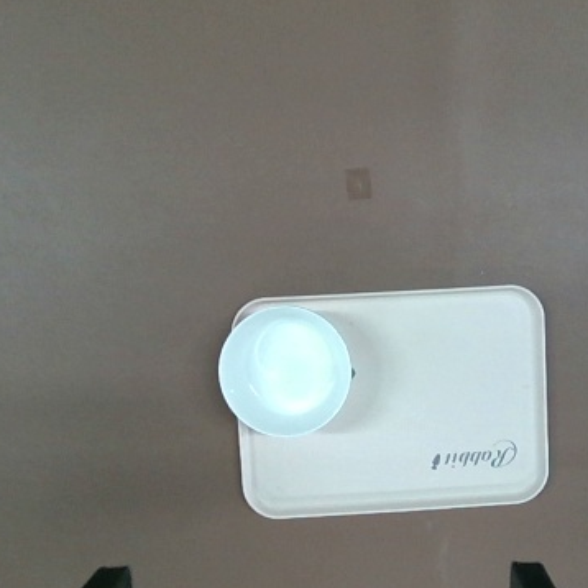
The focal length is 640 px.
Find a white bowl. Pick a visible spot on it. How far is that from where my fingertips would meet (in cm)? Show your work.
Where the fingertips would meet: at (324, 576), depth ≈ 16.4 cm
White bowl: at (284, 368), depth ≈ 60.5 cm
Ahead = object depth - fingertip depth = 60.5 - 16.4 = 44.1 cm
Right of the fingertips ≈ -6.5 cm
Down from the fingertips ≈ -3.1 cm
Total distance = √(ahead² + right² + down²) = √(44.1² + (-6.5)² + (-3.1)²) = 44.7 cm
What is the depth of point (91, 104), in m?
0.599
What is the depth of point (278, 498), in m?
0.635
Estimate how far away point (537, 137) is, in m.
0.617
